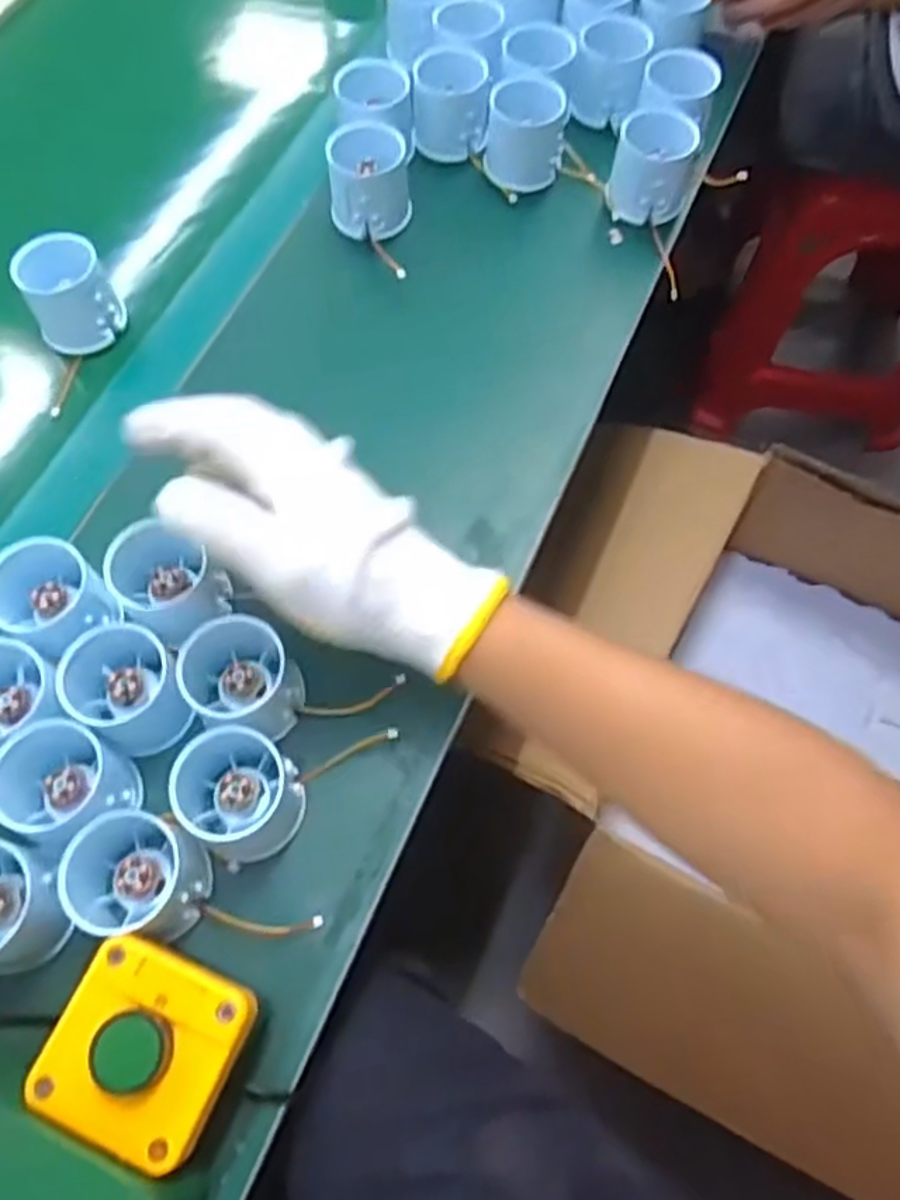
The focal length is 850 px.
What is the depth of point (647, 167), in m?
0.548
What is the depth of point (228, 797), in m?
0.376
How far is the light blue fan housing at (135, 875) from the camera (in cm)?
38.3
